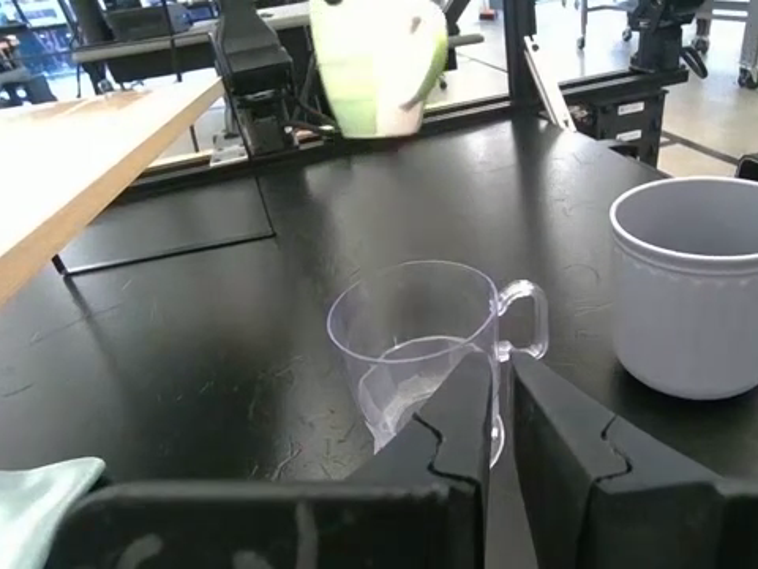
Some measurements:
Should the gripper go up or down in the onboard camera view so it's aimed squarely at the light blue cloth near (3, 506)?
Down
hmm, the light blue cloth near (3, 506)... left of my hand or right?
Left
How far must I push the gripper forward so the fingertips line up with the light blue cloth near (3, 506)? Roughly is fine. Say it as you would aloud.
Eighty-one millimetres
